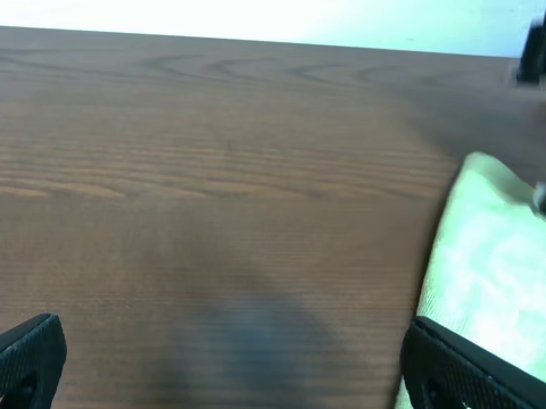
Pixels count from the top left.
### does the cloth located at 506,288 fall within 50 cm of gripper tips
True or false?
true

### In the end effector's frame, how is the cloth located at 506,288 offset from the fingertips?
21.6 cm right, 11.1 cm down, 15.7 cm forward

